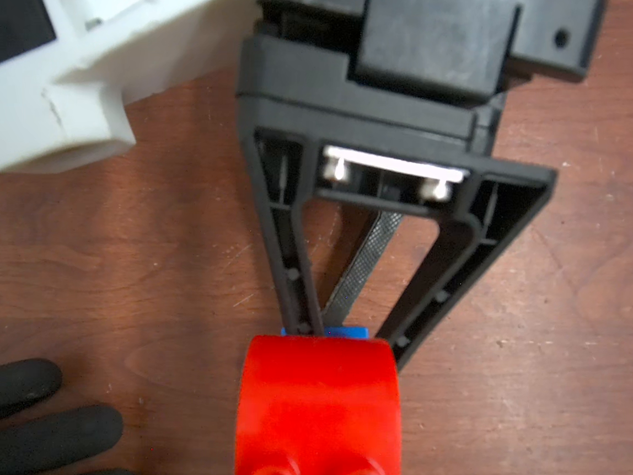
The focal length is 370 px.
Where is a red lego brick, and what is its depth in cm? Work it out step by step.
Pixel: (318, 419)
Opposite edges: (236, 471), (399, 473)
Span in the image = sqrt((399 - 236)^2 + (473 - 471)^2) = 163 px
Actual span ≈ 3.3 cm
Distance = focal length * actual span / span in the image = 370 * 3.3 / 163 = 7.5 cm
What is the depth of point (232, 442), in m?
0.173
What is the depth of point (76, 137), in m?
0.099
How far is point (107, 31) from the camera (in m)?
0.089
